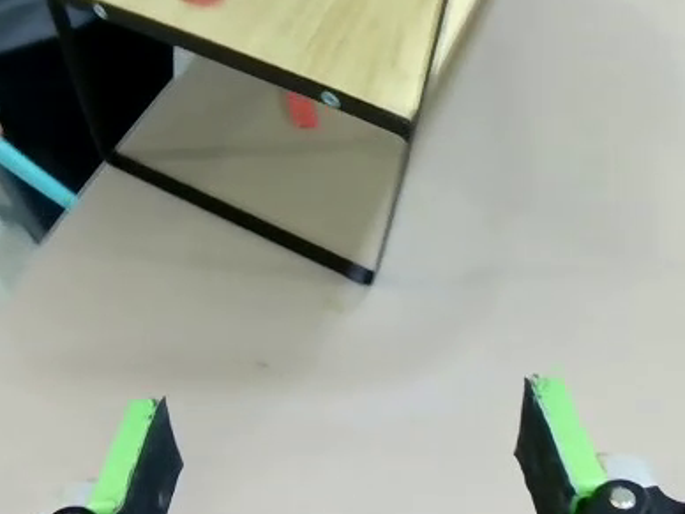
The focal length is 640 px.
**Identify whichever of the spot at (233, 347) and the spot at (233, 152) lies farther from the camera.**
the spot at (233, 152)

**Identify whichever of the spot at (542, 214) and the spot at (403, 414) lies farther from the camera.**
the spot at (542, 214)

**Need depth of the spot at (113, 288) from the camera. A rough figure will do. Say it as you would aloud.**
thirty-eight centimetres

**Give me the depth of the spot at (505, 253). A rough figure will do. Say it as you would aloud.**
forty-two centimetres

